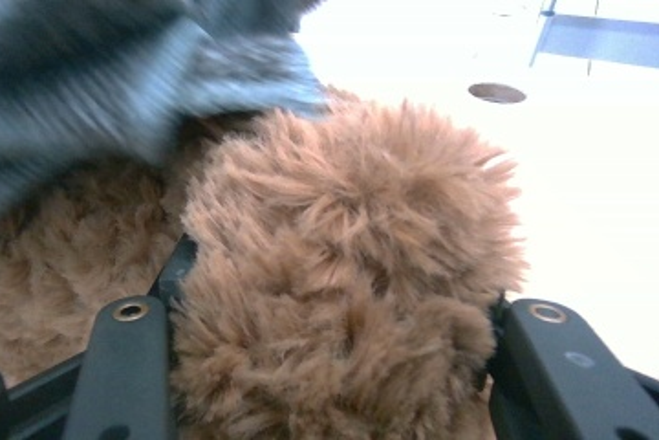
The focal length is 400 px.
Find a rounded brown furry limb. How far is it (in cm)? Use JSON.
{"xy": [348, 219], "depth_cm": 7.0}
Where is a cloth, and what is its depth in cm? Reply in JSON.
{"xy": [116, 61], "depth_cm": 7.8}
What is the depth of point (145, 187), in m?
0.101
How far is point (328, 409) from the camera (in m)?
0.063
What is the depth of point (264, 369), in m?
0.065
